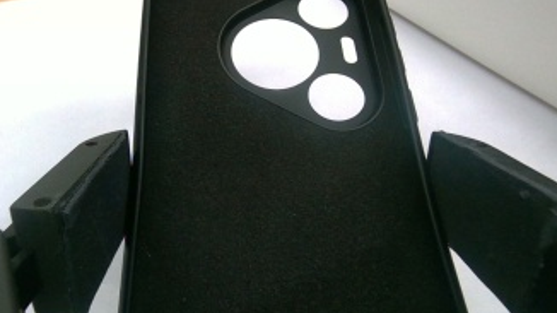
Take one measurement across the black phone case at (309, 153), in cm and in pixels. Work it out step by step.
Physical size ≈ 7.0 cm
Endpoints: (135, 153), (421, 153)
Size in the image = 421 − 135 = 286 px
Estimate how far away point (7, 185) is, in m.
0.185
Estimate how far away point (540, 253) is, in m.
0.062
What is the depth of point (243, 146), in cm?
9.3
